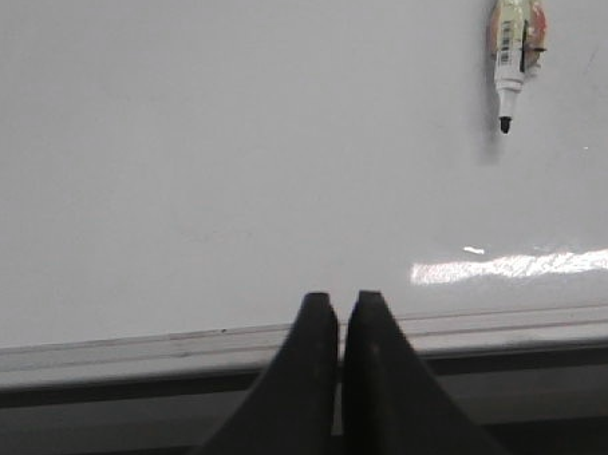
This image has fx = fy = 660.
Q1. How do I reposition the tool tip sideways and up or down so it's aimed at the marker at (518, 28) in inches? Count left and up as positive.
A1. [-3.7, 0.5]

Q2. How far away from the viewer does the marker at (518, 28) sit in inches?
A2. 13.3

